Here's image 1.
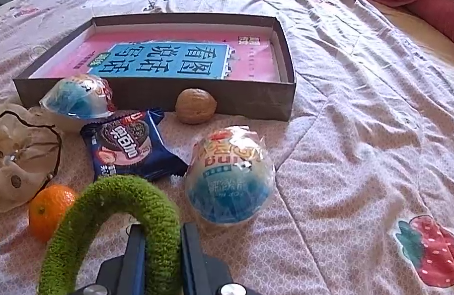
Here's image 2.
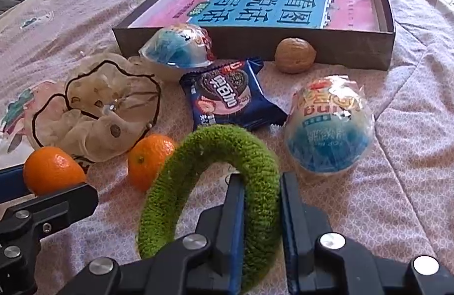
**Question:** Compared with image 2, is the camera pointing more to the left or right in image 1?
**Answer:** right

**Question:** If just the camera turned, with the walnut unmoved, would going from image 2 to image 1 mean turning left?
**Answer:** no

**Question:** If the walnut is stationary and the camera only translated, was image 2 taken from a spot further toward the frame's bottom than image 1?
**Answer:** yes

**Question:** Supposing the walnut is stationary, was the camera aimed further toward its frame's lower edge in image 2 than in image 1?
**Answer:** yes

